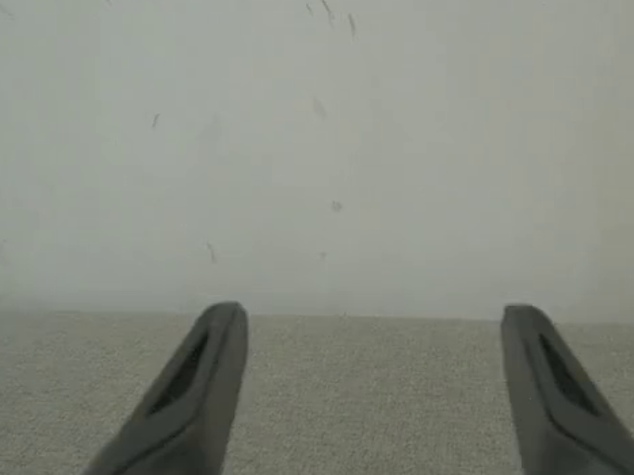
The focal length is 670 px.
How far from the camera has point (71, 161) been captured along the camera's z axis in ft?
2.043

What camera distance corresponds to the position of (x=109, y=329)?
1.610 feet

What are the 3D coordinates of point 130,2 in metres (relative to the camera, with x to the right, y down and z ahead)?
(-0.147, -0.187, 0.544)

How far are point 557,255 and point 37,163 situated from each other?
469 millimetres

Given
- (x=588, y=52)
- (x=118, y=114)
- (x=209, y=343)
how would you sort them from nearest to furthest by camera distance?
(x=209, y=343) → (x=588, y=52) → (x=118, y=114)

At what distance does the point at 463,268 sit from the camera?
1.878 ft

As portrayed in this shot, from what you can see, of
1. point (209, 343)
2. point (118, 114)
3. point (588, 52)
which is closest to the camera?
point (209, 343)

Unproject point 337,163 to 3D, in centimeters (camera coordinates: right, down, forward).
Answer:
(1.7, -6.2, 56.0)

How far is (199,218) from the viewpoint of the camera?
61.4 centimetres

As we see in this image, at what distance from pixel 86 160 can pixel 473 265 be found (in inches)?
13.98

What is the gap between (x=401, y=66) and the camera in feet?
1.684

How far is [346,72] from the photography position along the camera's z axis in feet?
1.725

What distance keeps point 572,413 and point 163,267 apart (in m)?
0.592

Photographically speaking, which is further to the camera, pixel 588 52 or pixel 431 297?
pixel 431 297

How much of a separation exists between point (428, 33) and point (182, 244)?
293 mm

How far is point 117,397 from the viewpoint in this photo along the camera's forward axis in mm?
399

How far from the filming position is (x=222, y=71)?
0.550m

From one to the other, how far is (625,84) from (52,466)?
1.460 ft

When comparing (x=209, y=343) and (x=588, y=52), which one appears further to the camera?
(x=588, y=52)

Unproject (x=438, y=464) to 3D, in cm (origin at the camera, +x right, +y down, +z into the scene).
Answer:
(5.8, 11.0, 32.0)

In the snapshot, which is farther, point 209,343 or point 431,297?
point 431,297

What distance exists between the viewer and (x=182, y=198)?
61.0 centimetres

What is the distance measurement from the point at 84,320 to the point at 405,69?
12.02 inches
